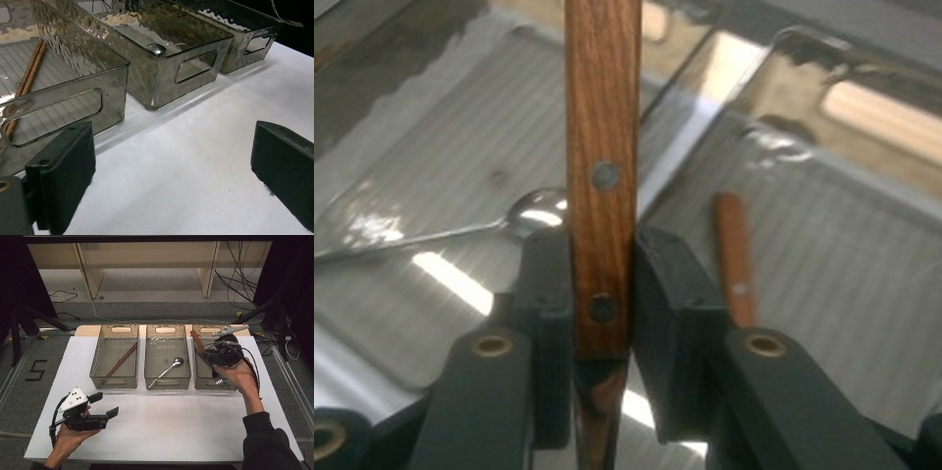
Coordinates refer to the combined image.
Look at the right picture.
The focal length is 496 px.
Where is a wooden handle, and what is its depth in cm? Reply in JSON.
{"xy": [604, 128], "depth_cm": 8.5}
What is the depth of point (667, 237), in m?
0.092
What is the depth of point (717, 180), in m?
0.306
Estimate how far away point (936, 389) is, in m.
0.241
